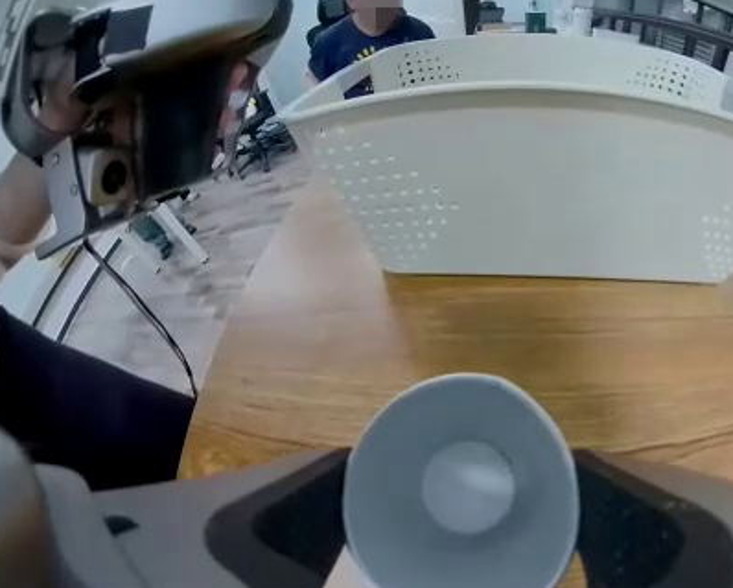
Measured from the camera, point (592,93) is 0.075 meters away.
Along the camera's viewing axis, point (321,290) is 0.264 meters out.
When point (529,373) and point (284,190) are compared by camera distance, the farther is point (284,190).
